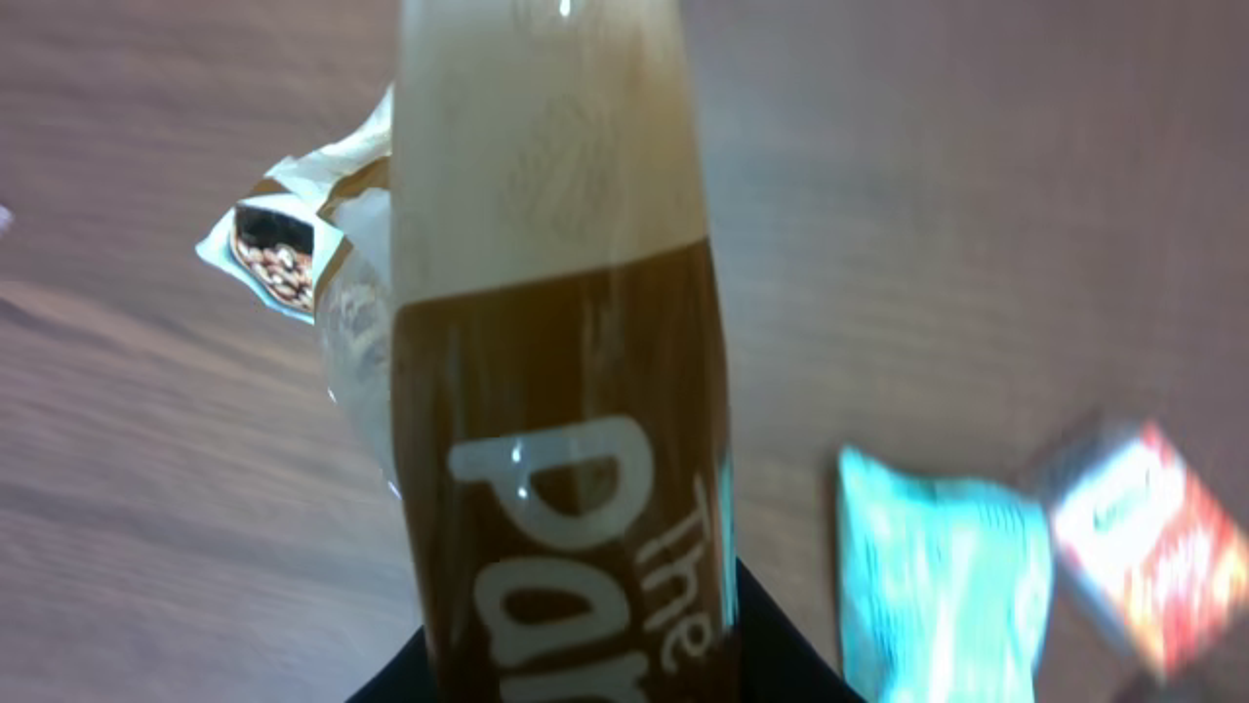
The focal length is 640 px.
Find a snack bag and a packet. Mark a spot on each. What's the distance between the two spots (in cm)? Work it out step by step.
Snack bag: pixel (1152, 547), depth: about 22.4 cm
Packet: pixel (947, 559), depth: about 21.5 cm
Offset across the image: about 7.8 cm
Depth offset = 22.4 - 21.5 = 0.9 cm
Total distance = sqrt(offset across the image^2 + depth offset^2) = sqrt(7.8^2 + 0.9^2) = 7.9 cm
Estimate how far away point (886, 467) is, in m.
0.242
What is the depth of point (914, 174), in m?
0.234
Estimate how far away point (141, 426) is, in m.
0.229
